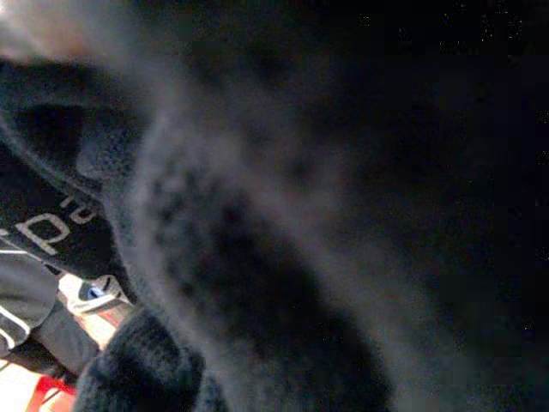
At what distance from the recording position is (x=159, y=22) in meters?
0.072

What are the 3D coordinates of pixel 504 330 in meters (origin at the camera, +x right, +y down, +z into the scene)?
(0.044, 0.025, 0.066)

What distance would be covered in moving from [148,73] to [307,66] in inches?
1.32

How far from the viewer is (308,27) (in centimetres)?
6.3

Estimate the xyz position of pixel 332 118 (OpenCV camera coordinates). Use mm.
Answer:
(12, -17, 71)

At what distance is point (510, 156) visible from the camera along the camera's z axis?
0.211 feet

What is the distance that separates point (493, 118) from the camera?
0.064 meters

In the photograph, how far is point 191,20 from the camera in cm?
7.2

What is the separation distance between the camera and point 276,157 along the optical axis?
3.08 inches

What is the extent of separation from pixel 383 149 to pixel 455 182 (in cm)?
1.6

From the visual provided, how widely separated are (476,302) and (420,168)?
29 millimetres

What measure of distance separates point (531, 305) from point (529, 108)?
0.035 m

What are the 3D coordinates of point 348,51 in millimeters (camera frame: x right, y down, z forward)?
(12, -25, 58)

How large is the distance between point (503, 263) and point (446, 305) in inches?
0.54

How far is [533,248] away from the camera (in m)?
0.064

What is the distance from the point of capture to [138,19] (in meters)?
0.072

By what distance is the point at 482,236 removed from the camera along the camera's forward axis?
6.8cm
